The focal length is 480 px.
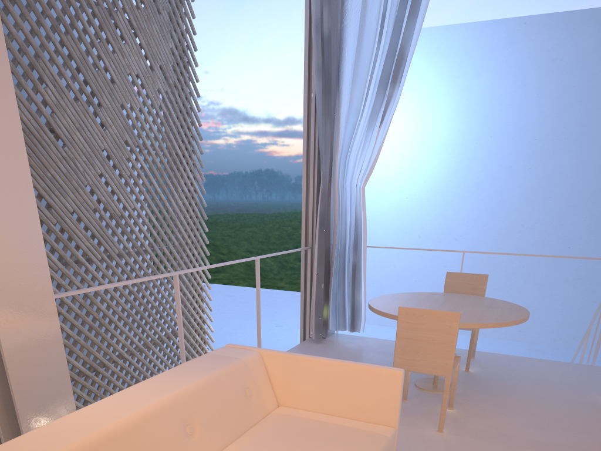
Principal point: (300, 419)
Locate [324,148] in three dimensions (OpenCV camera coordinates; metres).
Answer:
(0.11, -1.28, 2.27)

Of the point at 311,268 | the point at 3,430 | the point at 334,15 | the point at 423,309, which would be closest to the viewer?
the point at 3,430

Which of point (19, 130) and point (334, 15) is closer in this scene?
point (19, 130)

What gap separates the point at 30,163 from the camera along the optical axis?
2790 millimetres

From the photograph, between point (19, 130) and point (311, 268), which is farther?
point (311, 268)

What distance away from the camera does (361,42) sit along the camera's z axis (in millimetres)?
2123

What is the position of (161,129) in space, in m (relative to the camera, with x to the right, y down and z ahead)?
(-1.11, -2.32, 3.87)

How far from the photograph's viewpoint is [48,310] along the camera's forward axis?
109cm

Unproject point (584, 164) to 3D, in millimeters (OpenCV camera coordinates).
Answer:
(4049, -3630, 6876)

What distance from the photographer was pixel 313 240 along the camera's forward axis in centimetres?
255

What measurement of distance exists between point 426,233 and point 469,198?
81 centimetres

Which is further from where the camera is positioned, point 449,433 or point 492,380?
point 492,380

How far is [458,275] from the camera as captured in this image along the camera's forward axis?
7.58 ft

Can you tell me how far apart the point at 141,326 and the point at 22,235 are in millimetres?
3102

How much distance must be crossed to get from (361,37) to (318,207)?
70cm

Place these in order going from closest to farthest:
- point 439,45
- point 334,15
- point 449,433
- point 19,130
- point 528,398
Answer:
point 19,130 → point 449,433 → point 528,398 → point 334,15 → point 439,45

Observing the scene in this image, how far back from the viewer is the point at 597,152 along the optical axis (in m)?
6.77

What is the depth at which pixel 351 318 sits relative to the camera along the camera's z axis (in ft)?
8.51

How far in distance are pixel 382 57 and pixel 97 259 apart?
2266 mm

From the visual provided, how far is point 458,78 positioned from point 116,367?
6800mm

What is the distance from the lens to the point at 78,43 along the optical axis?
298 centimetres

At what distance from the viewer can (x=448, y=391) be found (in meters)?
1.58

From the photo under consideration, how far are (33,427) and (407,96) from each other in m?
8.39
